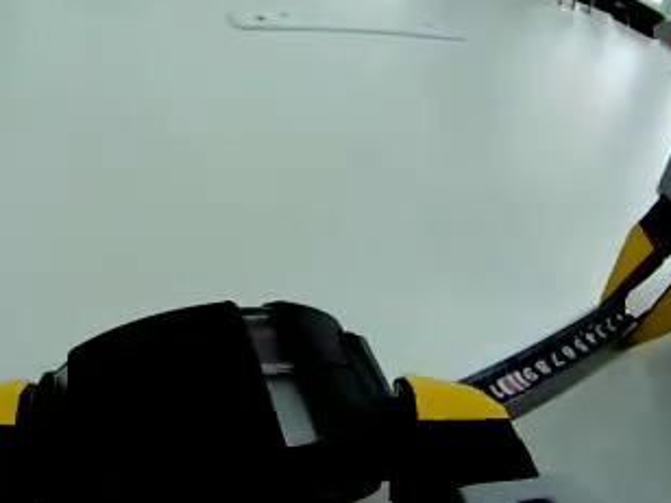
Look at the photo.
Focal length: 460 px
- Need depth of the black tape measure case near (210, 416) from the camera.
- About 7.2 cm
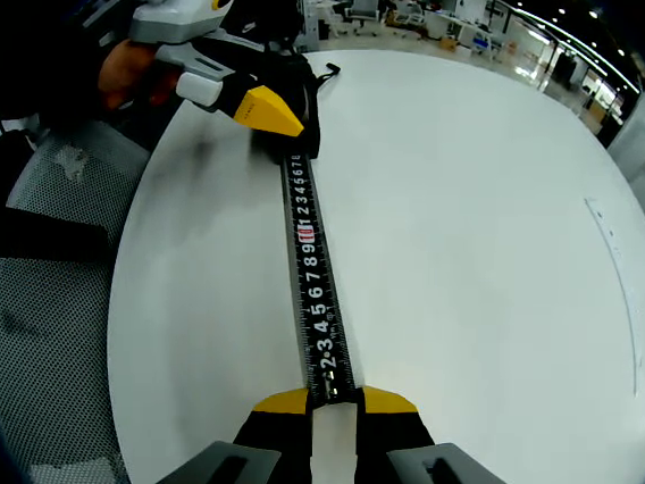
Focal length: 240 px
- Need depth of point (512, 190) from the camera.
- About 17.6 cm
